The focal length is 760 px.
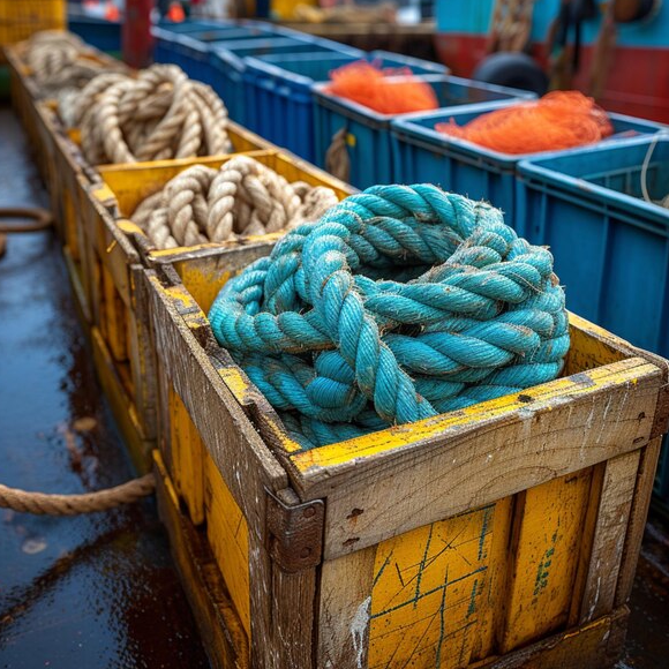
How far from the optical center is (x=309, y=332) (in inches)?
76.8

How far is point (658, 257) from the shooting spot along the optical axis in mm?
2955

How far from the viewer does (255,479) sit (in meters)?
1.60

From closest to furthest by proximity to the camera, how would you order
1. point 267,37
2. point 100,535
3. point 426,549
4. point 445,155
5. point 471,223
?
1. point 426,549
2. point 471,223
3. point 100,535
4. point 445,155
5. point 267,37

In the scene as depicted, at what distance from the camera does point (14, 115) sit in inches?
424

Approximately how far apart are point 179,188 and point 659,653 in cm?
242

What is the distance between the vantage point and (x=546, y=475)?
1.81 m

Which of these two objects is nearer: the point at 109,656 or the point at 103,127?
the point at 109,656

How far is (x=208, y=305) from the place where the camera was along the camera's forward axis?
2743mm

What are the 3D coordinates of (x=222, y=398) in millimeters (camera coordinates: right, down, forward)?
(-263, 150, 1780)

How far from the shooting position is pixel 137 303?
8.58 feet

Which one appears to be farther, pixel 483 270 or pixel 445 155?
pixel 445 155

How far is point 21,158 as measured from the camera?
8.48 meters

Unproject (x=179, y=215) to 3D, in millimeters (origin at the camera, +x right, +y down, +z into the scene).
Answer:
(-617, -475, 3019)

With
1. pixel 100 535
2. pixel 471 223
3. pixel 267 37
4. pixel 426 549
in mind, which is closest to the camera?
pixel 426 549

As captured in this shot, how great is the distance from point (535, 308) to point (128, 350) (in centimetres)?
200

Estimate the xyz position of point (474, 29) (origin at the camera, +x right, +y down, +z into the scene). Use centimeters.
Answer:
(188, -409, 1017)

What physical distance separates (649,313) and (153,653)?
7.28 feet

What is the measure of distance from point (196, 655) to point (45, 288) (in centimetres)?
344

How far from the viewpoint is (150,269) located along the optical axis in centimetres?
254

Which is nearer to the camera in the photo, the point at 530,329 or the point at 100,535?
the point at 530,329

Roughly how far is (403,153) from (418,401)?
9.97ft

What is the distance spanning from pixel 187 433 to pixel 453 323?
0.92 metres
